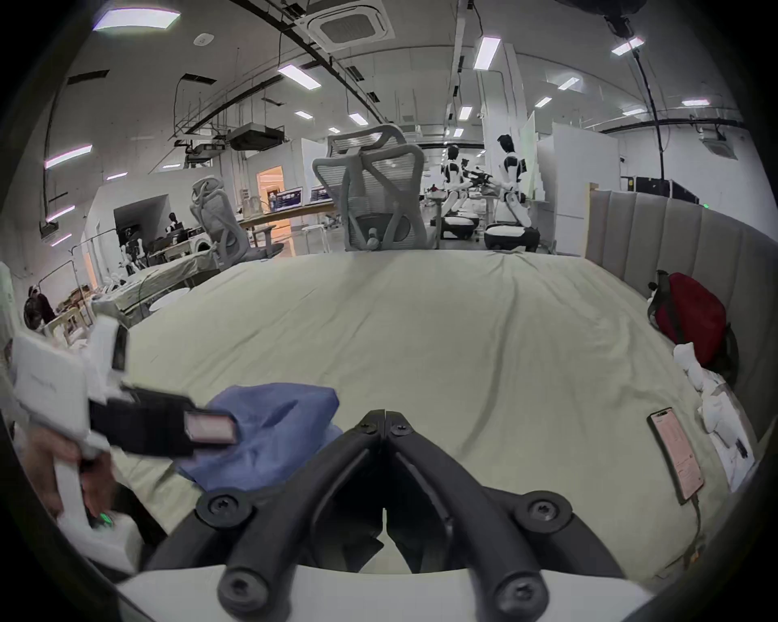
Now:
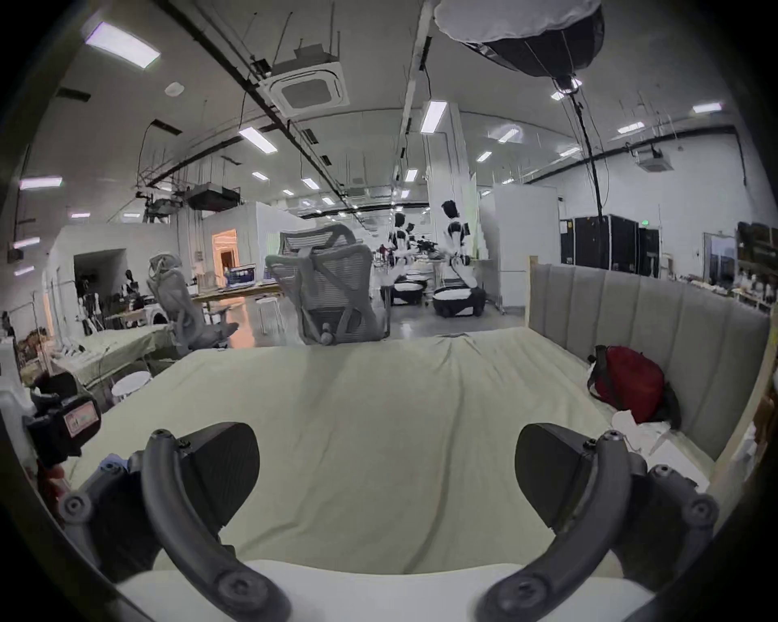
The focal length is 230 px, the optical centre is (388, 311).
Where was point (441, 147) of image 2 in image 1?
[496, 86]
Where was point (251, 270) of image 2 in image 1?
[297, 193]
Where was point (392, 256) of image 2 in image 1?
[443, 192]
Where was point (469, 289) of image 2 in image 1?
[523, 228]
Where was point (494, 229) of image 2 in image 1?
[552, 172]
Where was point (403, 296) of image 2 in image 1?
[453, 230]
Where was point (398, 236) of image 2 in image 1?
[450, 168]
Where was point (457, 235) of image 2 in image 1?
[513, 170]
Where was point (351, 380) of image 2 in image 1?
[395, 274]
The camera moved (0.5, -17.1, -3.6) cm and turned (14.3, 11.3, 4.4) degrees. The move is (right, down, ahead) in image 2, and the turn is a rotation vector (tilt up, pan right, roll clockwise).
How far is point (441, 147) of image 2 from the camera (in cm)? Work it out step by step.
Same point in image 1: (496, 86)
Lens distortion: too large to triangulate
Depth ≈ 499.1 cm
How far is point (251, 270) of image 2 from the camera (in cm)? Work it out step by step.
Same point in image 1: (297, 193)
Lens distortion: too large to triangulate
Depth ≈ 200.5 cm
